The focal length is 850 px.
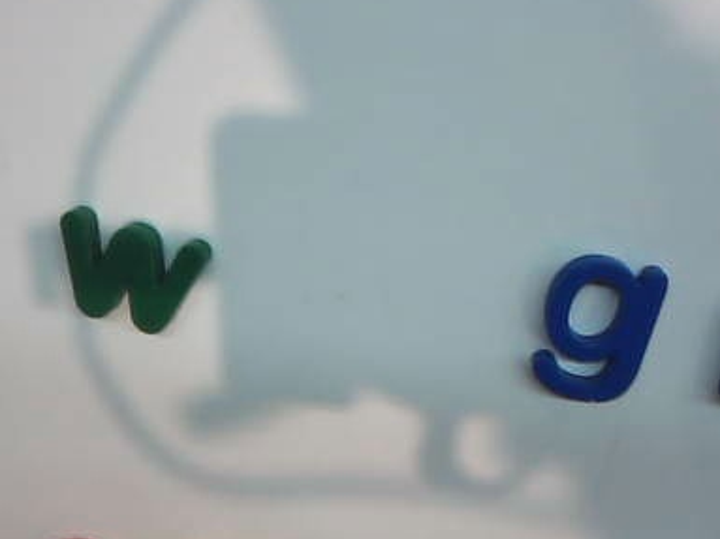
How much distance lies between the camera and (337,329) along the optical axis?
193 mm

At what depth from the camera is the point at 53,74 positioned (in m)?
0.186

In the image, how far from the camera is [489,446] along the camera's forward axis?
19.6cm

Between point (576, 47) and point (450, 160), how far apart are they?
33mm

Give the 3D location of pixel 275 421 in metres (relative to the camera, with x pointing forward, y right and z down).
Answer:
(0.201, -0.020, 0.036)

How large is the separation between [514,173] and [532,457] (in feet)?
0.217

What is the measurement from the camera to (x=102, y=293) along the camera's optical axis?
19.4 cm

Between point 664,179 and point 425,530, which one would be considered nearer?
point 664,179

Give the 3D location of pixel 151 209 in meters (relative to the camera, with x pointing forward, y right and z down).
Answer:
(0.191, -0.046, -0.013)

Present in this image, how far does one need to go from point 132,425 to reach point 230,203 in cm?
6.1

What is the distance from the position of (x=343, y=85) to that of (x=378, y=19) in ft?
0.048

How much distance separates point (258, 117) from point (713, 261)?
100 millimetres

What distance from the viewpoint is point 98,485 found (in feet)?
0.696

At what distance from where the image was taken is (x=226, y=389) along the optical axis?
20.1 centimetres

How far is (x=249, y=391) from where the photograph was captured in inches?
7.88

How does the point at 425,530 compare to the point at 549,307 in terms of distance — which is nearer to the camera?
the point at 549,307

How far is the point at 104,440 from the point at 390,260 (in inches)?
3.33

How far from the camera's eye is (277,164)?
0.608 ft

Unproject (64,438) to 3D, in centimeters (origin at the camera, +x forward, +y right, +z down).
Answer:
(20.9, -7.3, 4.2)

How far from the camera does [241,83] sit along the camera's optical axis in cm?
18.2

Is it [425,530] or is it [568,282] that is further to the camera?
[425,530]
